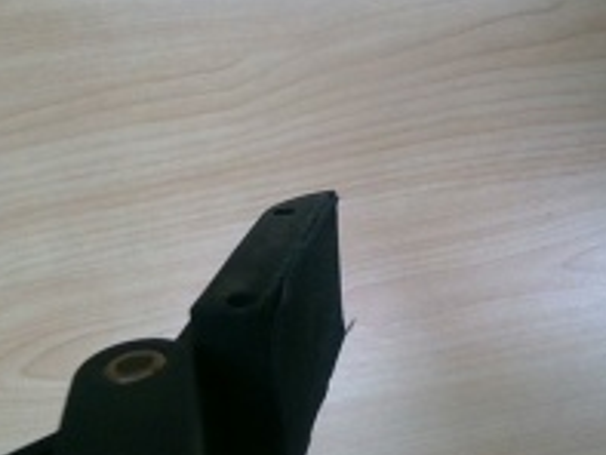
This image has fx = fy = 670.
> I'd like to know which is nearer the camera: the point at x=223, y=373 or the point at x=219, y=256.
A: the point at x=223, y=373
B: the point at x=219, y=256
A: the point at x=223, y=373
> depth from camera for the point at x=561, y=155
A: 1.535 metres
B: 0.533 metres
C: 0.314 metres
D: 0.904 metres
C: 0.314 metres
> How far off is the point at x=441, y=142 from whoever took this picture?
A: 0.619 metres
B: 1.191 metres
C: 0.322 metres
C: 0.322 metres
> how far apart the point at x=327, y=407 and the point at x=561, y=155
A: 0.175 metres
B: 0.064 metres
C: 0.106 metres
A: 0.175 metres
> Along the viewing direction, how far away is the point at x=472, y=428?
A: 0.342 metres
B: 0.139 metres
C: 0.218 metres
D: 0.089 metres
A: 0.342 metres
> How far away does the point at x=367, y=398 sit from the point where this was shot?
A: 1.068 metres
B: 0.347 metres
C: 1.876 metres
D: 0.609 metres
B: 0.347 metres
